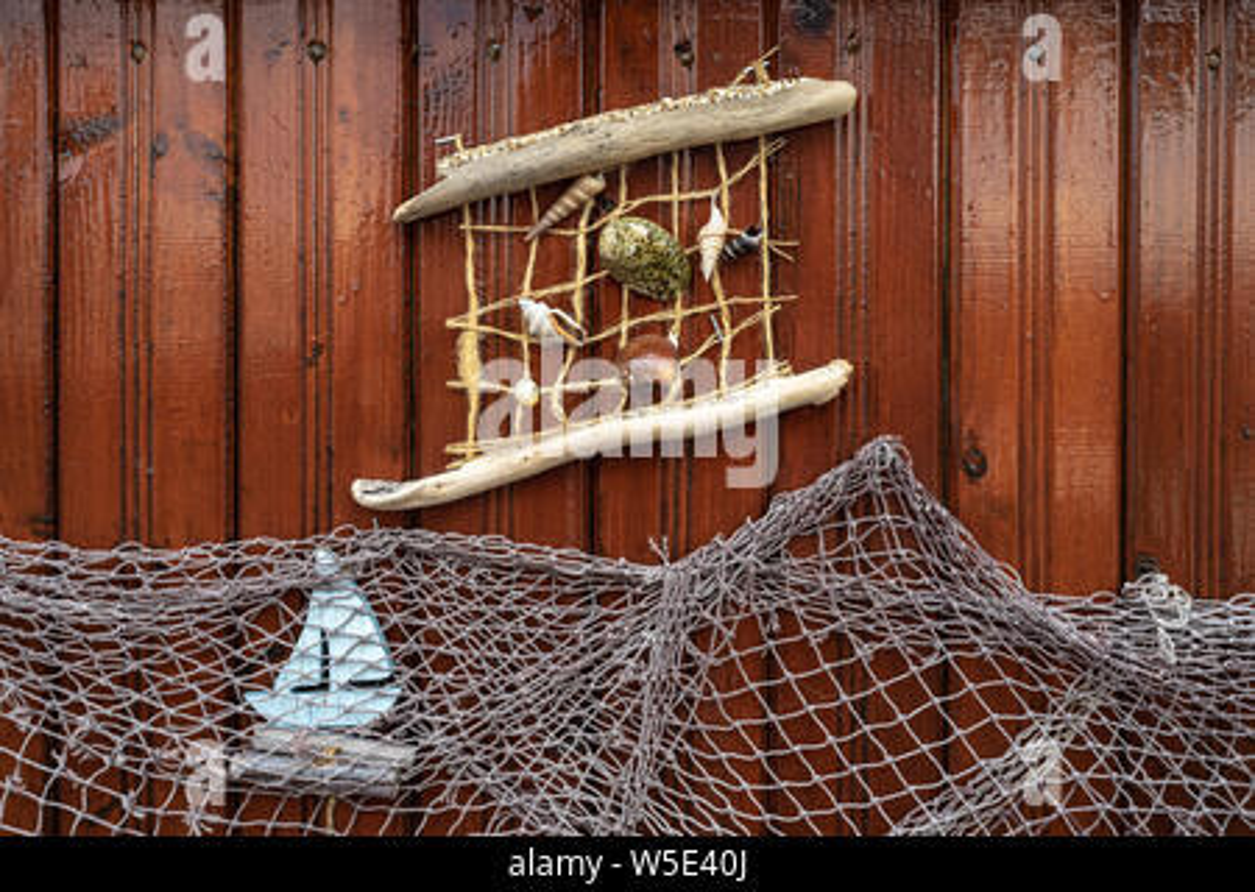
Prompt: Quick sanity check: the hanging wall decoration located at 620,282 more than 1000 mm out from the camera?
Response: No

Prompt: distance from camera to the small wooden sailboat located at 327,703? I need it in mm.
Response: 653 mm

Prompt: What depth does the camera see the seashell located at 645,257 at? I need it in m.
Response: 0.645 m

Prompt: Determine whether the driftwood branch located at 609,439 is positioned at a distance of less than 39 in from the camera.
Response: Yes

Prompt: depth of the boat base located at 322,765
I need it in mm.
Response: 651 mm

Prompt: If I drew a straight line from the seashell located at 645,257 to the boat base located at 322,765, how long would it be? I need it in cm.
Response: 41.2 cm

